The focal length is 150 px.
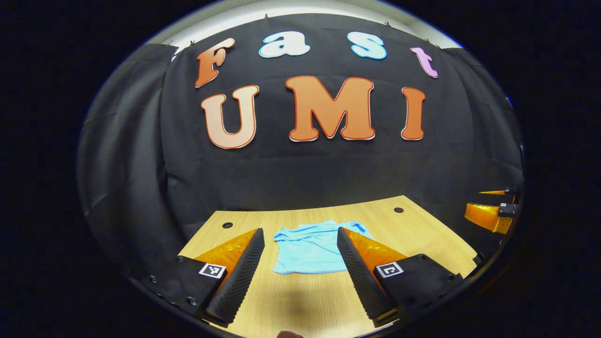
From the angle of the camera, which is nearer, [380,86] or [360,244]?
[360,244]

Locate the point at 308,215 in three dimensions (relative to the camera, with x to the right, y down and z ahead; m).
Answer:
(0.044, 0.242, 0.715)

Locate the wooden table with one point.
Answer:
[422,234]

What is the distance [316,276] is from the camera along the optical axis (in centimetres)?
34.8

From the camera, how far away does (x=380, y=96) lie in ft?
1.758

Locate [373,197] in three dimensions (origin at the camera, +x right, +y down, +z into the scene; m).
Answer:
(0.409, 0.159, 0.752)

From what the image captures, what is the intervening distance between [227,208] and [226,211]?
3.4cm

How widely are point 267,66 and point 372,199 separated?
92.8 cm

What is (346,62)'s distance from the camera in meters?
0.478

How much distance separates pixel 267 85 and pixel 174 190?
2.589 ft

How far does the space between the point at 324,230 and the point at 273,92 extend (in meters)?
0.695

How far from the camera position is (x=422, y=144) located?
2.078 feet

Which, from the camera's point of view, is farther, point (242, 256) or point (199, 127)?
point (199, 127)

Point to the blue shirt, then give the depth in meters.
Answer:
[307,249], 0.476 meters

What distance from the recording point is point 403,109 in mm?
557

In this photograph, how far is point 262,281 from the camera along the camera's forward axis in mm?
334

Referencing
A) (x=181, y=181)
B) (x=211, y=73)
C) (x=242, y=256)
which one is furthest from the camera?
(x=181, y=181)

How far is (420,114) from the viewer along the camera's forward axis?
55.7 cm

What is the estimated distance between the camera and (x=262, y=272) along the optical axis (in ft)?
1.225
